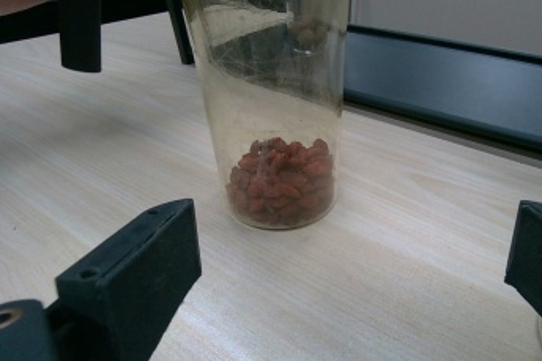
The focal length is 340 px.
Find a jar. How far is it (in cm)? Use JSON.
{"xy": [268, 43], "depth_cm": 12.7}
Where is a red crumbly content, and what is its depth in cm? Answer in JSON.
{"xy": [281, 186], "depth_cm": 16.3}
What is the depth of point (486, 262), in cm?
16.4
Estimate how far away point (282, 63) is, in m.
0.133
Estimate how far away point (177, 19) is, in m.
0.349
